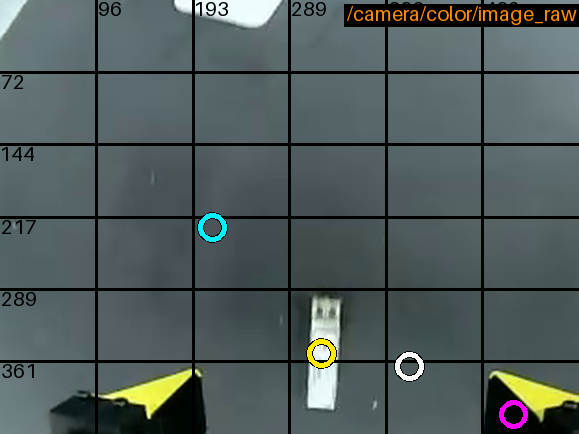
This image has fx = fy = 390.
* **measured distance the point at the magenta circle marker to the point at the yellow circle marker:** 11.6 cm.
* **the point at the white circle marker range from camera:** 17.9 cm.
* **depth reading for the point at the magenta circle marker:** 7.6 cm.
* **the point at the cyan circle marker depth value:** 21.2 cm.
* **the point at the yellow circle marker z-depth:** 18.4 cm.
